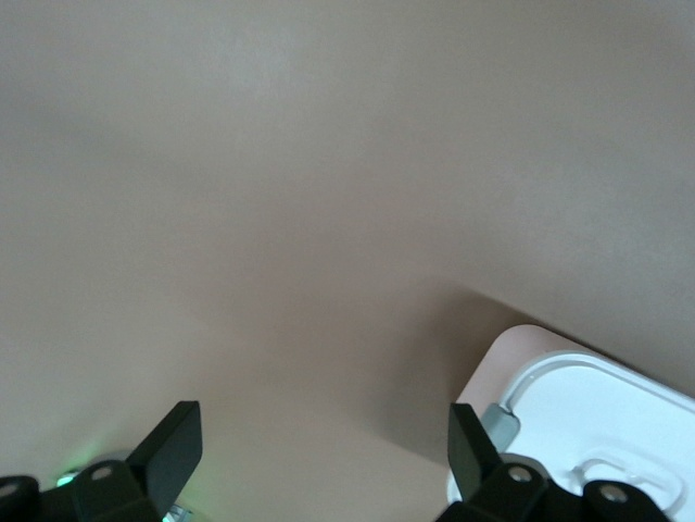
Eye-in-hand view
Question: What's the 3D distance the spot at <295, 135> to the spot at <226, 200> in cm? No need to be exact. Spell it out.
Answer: Twelve centimetres

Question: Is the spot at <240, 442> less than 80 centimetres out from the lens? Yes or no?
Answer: Yes

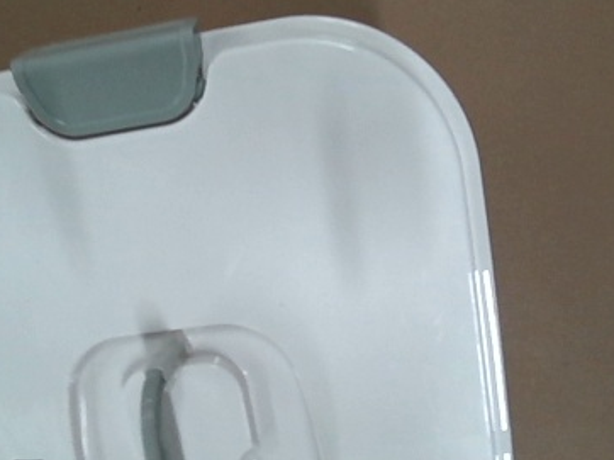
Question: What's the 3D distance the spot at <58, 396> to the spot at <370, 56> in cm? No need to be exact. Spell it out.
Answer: Seventeen centimetres

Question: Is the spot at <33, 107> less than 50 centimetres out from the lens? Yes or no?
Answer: Yes

